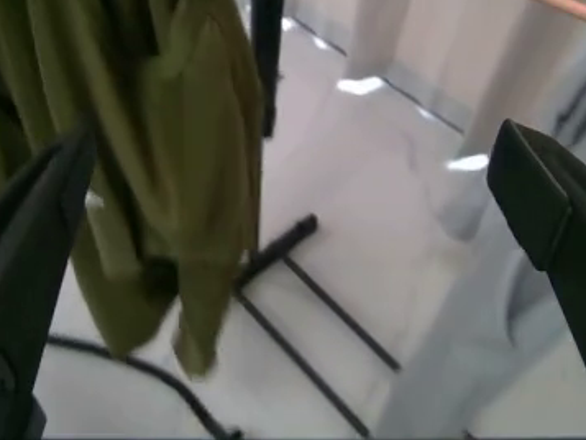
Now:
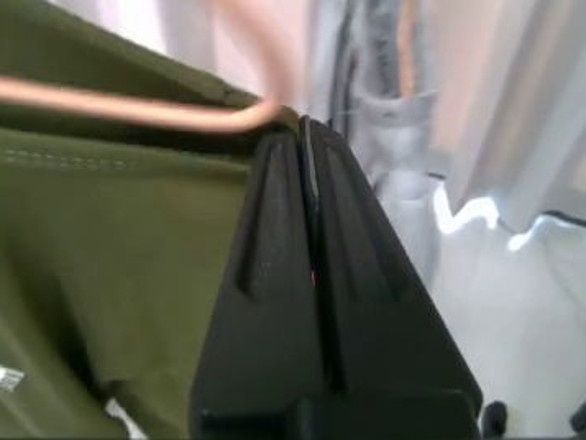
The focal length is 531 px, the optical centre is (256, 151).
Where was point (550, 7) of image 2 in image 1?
out of view
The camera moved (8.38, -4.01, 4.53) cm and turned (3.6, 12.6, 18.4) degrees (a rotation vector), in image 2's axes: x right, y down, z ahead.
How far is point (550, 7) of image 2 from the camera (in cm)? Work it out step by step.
Same point in image 1: out of view, so can't triangulate
Depth ≈ 93.8 cm
